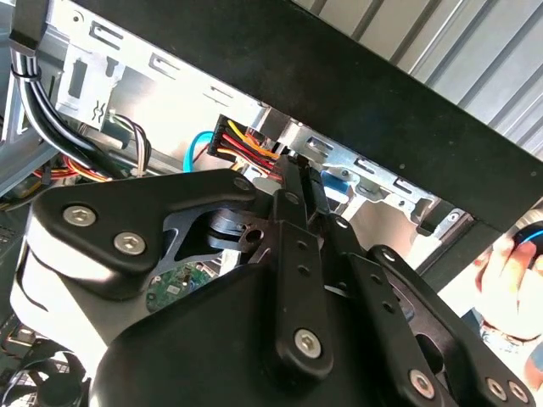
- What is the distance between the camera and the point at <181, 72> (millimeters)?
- It's about 125 millimeters away.
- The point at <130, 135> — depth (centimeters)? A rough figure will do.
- Looks like 31 centimeters.
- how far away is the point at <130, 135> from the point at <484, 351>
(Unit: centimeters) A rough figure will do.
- Estimated: 31 centimeters.
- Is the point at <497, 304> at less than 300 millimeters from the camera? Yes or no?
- No
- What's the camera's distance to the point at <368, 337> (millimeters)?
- The point at <368, 337> sits about 78 millimeters away.
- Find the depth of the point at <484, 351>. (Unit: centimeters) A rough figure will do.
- About 9 centimeters from the camera.
